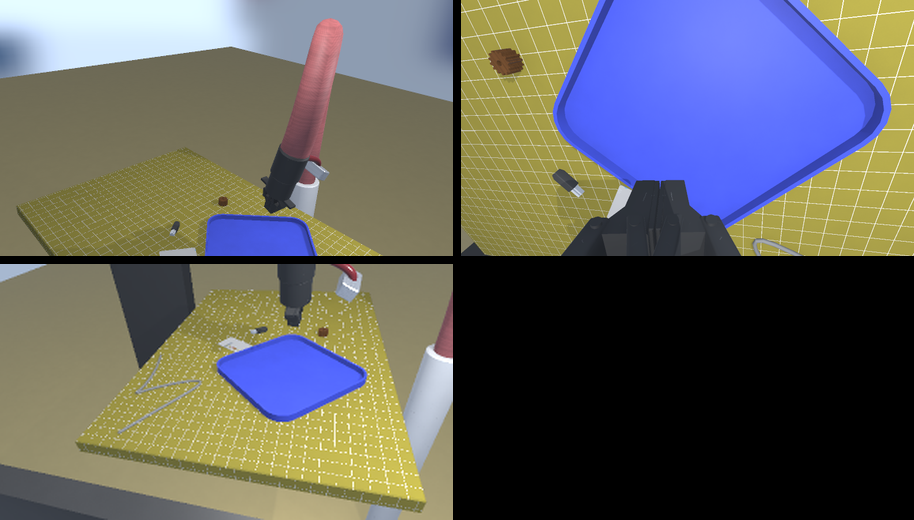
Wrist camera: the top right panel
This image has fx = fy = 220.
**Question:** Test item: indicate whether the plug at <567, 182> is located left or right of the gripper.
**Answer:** left

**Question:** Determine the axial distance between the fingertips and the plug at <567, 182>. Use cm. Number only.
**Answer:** 16

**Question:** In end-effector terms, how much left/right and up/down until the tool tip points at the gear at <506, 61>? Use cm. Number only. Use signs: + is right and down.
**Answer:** -18, -4

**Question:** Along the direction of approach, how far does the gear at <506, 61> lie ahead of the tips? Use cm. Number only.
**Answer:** 16

